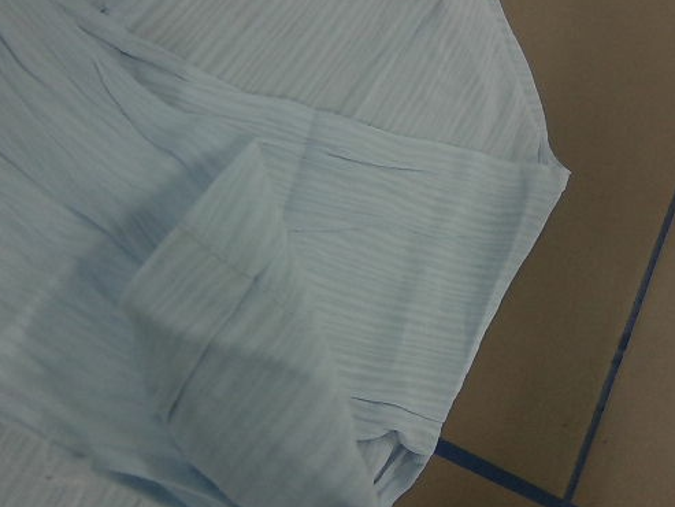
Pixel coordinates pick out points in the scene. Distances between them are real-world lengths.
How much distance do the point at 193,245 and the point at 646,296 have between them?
0.41 m

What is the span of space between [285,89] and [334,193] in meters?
0.06

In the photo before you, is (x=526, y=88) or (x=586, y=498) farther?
(x=586, y=498)

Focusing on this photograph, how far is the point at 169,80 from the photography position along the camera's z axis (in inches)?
10.39

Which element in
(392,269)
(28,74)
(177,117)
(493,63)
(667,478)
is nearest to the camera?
(28,74)

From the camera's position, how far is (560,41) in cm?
42.2

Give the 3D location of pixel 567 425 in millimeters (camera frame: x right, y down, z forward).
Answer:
(164, 123, 462)

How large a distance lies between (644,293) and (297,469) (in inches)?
16.50

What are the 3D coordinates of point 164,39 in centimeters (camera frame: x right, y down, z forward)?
(-7.2, -9.0, 26.3)

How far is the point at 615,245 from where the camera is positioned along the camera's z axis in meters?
0.48

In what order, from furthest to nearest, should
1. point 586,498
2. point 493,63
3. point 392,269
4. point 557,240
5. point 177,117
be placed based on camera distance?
point 586,498 > point 557,240 > point 493,63 > point 392,269 > point 177,117

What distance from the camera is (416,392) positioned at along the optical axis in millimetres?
346

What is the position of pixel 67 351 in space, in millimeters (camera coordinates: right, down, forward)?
(-105, 38, 249)

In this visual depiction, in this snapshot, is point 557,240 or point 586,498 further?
point 586,498

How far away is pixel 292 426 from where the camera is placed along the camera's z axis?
18.9cm

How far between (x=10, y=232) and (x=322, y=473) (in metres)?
0.14

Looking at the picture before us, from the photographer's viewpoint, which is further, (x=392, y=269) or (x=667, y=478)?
(x=667, y=478)

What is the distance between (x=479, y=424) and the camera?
40.5 centimetres

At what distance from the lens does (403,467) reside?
1.170 feet

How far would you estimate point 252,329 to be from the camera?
215 millimetres

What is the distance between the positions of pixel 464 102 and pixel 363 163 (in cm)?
8.5

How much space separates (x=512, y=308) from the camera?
1.362 ft

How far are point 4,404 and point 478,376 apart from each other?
267mm
